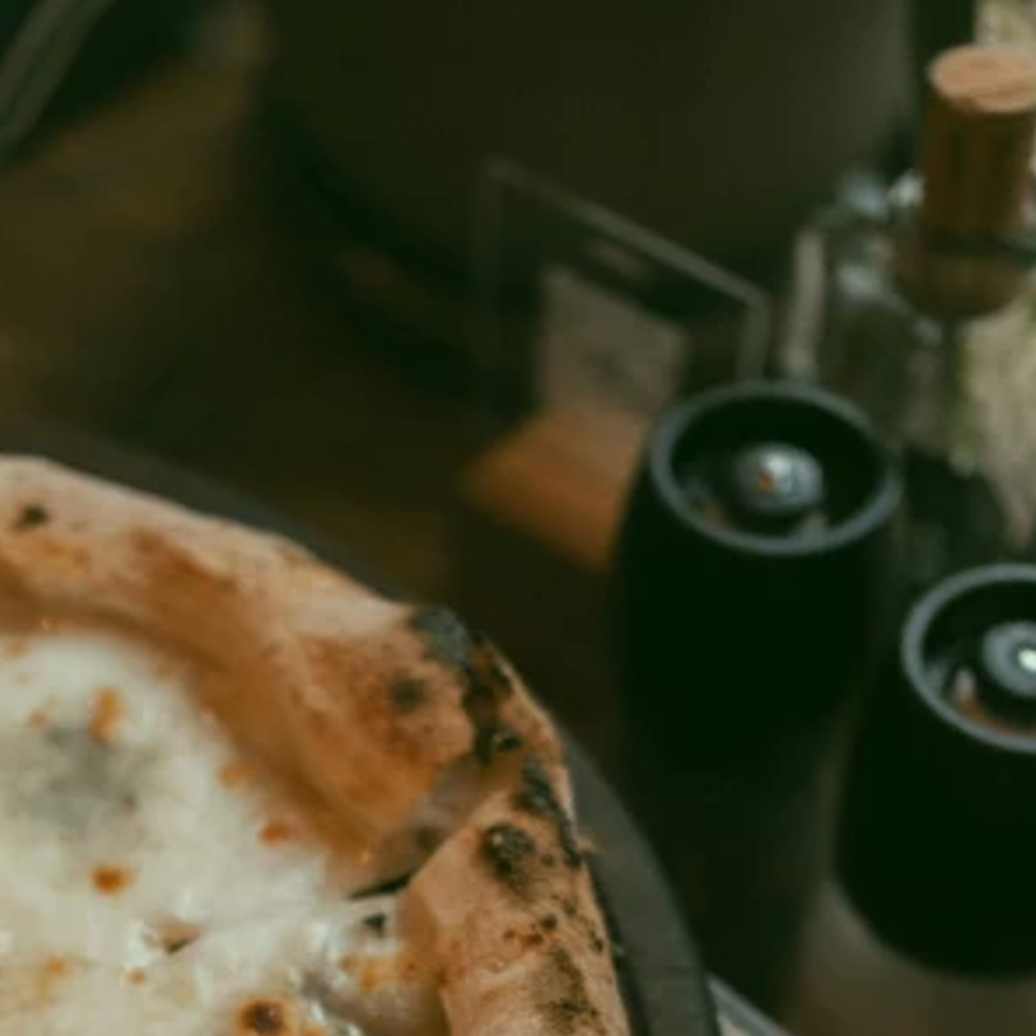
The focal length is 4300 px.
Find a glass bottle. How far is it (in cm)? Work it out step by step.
Position in the image: (936, 313)
Edges: (929, 586), (957, 47)
Apparent size = √((957 − 929)² + (586 − 47)²) = 540 px
True size ≈ 11.1 cm
Depth = focal length × true size ÷ apparent size = 4300 × 11.1 ÷ 540 = 88.4 cm
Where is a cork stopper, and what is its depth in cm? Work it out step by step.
Position in the image: (971, 180)
Edges: (946, 320), (995, 47)
Apparent size = √((995 − 946)² + (320 − 47)²) = 277 px
True size ≈ 5.2 cm
Depth = focal length × true size ÷ apparent size = 4300 × 5.2 ÷ 277 = 80.7 cm
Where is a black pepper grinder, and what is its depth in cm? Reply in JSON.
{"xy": [988, 866], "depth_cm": 78.4}
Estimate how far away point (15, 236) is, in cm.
102.3
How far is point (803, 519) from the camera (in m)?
0.804
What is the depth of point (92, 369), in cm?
99.4
